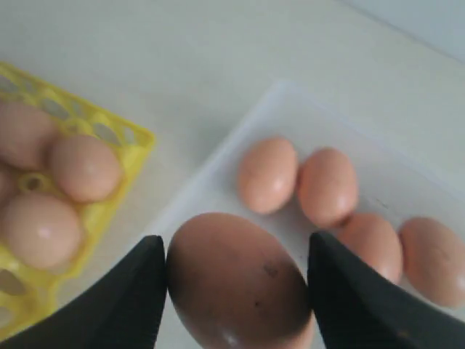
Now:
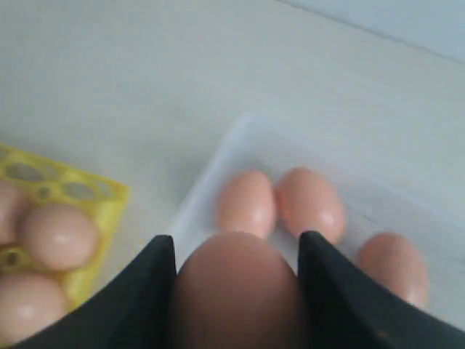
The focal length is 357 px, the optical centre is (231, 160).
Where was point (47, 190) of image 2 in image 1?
[76, 127]
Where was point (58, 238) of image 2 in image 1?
[85, 167]
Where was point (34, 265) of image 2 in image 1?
[55, 193]
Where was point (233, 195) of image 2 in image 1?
[259, 154]
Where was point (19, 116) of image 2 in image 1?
[52, 60]
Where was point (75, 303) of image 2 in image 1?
[90, 237]
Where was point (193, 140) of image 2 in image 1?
[221, 106]
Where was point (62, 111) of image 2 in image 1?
[96, 61]
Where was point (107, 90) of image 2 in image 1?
[142, 47]
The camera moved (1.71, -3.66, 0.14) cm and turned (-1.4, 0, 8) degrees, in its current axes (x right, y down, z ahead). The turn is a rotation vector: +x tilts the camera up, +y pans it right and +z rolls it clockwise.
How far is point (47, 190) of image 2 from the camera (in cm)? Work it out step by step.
Match in image 1: (76, 127)
Lens distortion: small
Without the rotation = (76, 127) rotated by (1.4, 0, -8) degrees = (72, 140)
Disparity in y = 140 - 190 = -50 px
Pixels from centre = 140 - 160 = -20 px
Depth = (focal length * move down - pixels from centre * move ahead) / disparity = (357 * (-3.66) - (-20) * 0.14) / (-50) = (-1306.62 - (-2.8)) / (-50) = -1303.82 / (-50) = 26.1 cm
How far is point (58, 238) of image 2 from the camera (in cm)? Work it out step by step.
Match in image 1: (85, 167)
Lens distortion: small
Without the rotation = (85, 167) rotated by (1.4, 0, -8) degrees = (87, 179)
Disparity in y = 179 - 238 = -59 px
Pixels from centre = 179 - 160 = 19 px
Depth = (focal length * move down - pixels from centre * move ahead) / disparity = (357 * (-3.66) - 19 * 0.14) / (-59) = (-1306.62 - 2.66) / (-59) = -1309.28 / (-59) = 22.2 cm
